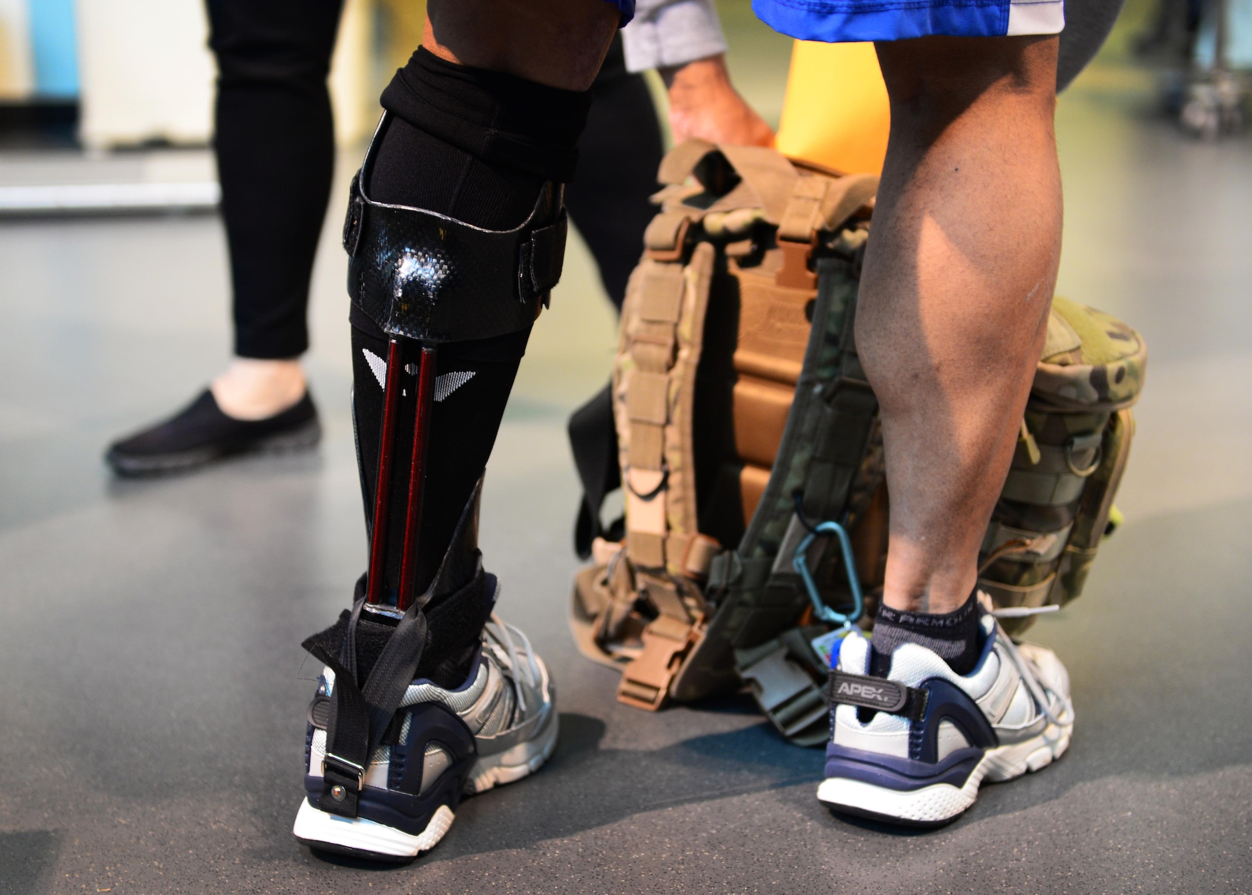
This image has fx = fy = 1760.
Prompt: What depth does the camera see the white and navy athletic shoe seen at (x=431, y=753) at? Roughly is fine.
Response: around 101 cm

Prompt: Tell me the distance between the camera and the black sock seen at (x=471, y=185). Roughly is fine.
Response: around 95 cm

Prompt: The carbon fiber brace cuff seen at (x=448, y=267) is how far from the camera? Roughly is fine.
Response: around 94 cm

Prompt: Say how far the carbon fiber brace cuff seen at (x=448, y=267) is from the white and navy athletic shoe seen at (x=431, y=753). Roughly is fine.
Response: around 28 cm

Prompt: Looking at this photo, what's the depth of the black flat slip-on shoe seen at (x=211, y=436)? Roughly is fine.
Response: around 163 cm

